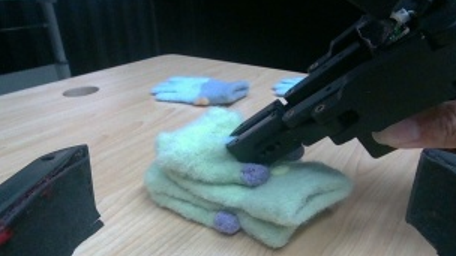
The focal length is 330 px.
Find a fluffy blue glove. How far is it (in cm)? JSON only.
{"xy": [200, 92], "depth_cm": 40.4}
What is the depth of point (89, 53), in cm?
191.1
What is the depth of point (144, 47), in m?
2.075
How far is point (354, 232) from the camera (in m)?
0.189
